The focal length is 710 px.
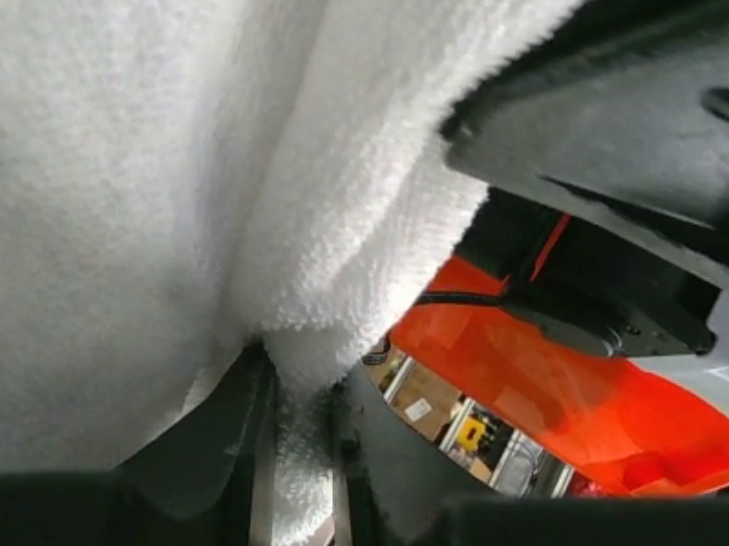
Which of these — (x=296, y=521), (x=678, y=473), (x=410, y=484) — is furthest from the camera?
(x=678, y=473)

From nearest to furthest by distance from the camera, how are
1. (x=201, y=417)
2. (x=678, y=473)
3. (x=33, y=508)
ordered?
(x=33, y=508)
(x=201, y=417)
(x=678, y=473)

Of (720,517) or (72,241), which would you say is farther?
(72,241)

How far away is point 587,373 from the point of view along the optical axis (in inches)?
26.84

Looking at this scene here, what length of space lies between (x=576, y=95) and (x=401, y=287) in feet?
0.145

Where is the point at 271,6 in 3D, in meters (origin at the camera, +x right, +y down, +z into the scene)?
(-0.014, -0.039, 0.104)

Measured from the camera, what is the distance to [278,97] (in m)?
0.116

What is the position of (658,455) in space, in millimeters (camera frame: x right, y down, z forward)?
(256, 159, 639)

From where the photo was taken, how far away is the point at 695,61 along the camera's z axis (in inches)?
3.67

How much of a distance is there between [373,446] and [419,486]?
0.016 m

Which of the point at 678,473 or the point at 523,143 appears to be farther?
the point at 678,473

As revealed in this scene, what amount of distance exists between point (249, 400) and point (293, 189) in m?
0.034

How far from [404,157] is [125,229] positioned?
4.4cm

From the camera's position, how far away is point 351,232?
0.117 meters

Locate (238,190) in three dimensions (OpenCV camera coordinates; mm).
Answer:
(-22, -14, 124)

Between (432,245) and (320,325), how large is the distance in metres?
0.024

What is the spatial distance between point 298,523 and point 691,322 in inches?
9.75

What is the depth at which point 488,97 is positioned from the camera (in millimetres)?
94

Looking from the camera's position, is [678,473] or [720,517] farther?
[678,473]

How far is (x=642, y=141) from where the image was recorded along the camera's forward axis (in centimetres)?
10.2

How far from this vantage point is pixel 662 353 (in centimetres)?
34.4

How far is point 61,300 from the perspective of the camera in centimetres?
9.3

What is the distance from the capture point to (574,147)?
0.329 feet
